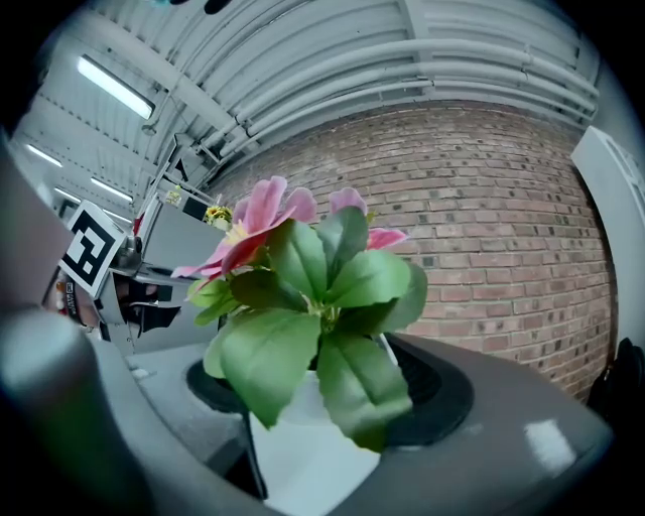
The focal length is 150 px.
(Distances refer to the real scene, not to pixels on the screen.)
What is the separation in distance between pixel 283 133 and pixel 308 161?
2.339ft

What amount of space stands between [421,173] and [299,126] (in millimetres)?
1209

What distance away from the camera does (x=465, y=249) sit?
448mm

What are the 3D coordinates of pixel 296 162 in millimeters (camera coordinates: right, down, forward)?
(-195, -683, 1010)

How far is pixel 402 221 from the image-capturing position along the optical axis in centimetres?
58.2

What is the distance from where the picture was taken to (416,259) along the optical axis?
20.48 inches

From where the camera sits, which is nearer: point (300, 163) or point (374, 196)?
point (374, 196)

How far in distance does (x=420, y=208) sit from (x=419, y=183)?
0.438 feet

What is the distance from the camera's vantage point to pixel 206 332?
2.385 feet

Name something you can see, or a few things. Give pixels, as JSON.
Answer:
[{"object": "white pot", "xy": [302, 443]}, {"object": "leaves", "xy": [303, 288]}]

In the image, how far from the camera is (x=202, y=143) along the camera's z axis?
1.220 meters

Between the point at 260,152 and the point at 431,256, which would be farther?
the point at 260,152

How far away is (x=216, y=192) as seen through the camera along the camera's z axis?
5.193 feet

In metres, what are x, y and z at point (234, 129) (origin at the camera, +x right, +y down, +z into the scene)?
(-0.829, -1.178, 1.056)

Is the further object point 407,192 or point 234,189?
point 234,189

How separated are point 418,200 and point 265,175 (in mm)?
1143

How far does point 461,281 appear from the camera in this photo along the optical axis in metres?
0.429

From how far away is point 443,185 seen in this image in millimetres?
538
